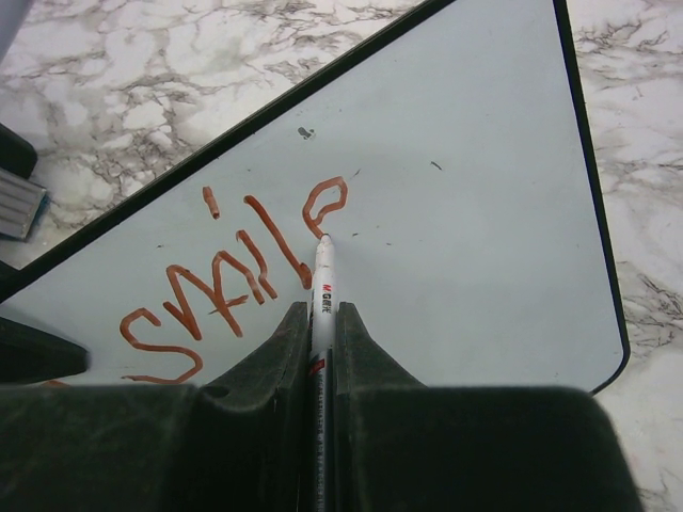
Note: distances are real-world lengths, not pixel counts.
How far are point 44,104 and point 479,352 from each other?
2.010 feet

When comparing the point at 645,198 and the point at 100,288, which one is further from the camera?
the point at 645,198

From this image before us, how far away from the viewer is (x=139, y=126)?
500 mm

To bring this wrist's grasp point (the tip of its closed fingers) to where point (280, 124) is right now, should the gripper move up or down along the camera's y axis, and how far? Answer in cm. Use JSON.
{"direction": "up", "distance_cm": 7.1}

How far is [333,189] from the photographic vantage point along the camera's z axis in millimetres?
175

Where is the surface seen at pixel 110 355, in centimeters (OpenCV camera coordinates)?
(-10.2, 4.2, 18.1)

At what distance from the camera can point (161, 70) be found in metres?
0.52

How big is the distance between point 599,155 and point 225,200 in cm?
36.8

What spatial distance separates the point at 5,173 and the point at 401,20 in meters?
0.49

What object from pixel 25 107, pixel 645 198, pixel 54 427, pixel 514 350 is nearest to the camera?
pixel 54 427

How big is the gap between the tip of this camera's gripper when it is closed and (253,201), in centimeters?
5.7

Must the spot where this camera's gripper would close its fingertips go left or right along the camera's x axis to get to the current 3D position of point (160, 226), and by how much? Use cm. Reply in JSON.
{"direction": "left", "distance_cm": 6.6}

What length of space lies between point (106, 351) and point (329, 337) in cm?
12.3

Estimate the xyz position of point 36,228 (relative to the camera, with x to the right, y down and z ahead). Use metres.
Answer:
(-0.358, -0.035, 0.482)

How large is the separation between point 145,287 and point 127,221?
30 millimetres

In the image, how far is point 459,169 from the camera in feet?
0.60

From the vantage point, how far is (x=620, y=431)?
320mm

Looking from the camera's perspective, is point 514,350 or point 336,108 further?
point 514,350

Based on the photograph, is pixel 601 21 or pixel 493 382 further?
pixel 601 21

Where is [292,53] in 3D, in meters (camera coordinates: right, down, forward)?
(-0.060, -0.240, 0.489)

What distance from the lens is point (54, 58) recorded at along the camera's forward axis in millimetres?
563

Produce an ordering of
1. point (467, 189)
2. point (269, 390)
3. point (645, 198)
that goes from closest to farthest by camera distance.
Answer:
point (269, 390) < point (467, 189) < point (645, 198)

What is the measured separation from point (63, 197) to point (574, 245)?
1.740 feet

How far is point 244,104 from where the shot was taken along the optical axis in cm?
48.0

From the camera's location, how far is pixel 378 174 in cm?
17.7

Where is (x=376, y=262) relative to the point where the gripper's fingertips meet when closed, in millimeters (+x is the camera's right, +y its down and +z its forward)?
(21, -18, 47)

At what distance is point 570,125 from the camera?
0.18m
